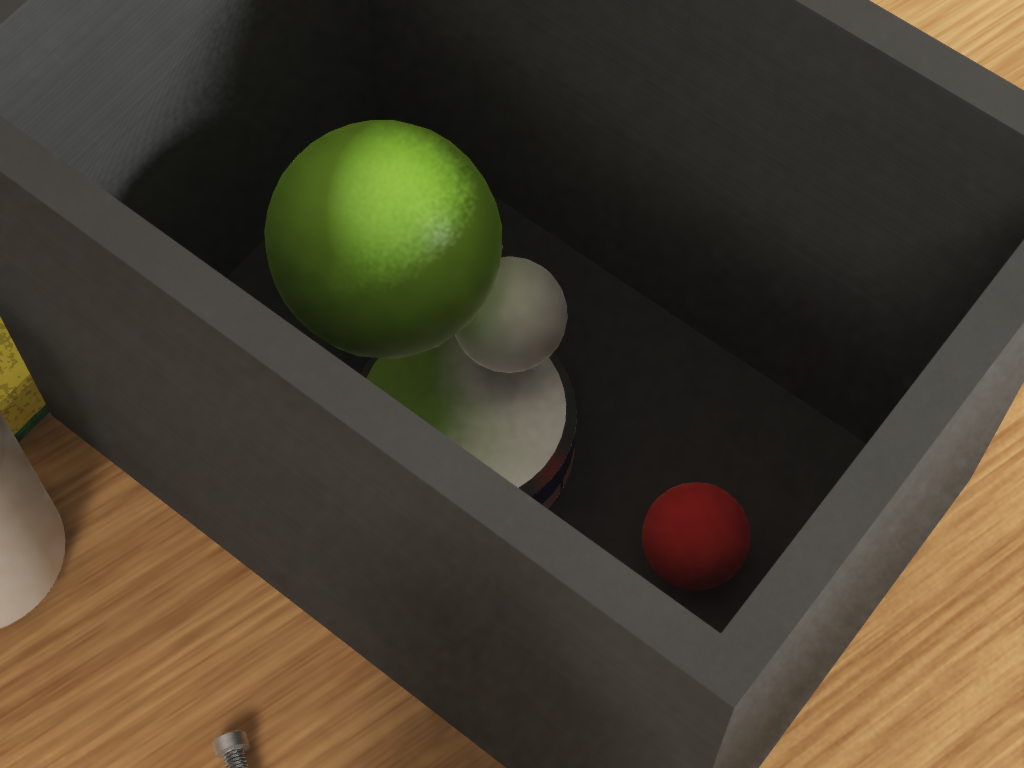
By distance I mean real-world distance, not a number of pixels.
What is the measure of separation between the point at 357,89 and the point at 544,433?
17.3 cm

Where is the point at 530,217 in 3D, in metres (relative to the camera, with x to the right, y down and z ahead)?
(0.008, -0.069, 0.754)

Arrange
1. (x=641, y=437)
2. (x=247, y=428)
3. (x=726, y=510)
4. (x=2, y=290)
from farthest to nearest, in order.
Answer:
(x=641, y=437) → (x=726, y=510) → (x=2, y=290) → (x=247, y=428)

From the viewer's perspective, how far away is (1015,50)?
2.618 ft

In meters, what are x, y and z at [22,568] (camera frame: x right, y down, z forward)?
(-0.175, 0.066, 0.651)

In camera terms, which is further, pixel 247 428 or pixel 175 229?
pixel 175 229

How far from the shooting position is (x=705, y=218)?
662mm

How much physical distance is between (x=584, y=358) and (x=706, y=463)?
0.215 feet

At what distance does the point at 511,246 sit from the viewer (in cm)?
75.0

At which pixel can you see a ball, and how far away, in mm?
[696,536], 650 mm

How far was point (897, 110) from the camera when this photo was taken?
0.542 meters

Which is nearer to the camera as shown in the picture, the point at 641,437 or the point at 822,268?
the point at 822,268

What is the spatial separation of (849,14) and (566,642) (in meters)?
0.201

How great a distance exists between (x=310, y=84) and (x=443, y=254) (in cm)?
14.3

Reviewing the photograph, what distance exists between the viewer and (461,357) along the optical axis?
68.7 cm

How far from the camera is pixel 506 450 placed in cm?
66.9

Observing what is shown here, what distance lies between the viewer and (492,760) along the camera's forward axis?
656 mm

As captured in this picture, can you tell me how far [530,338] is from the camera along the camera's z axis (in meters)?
0.653
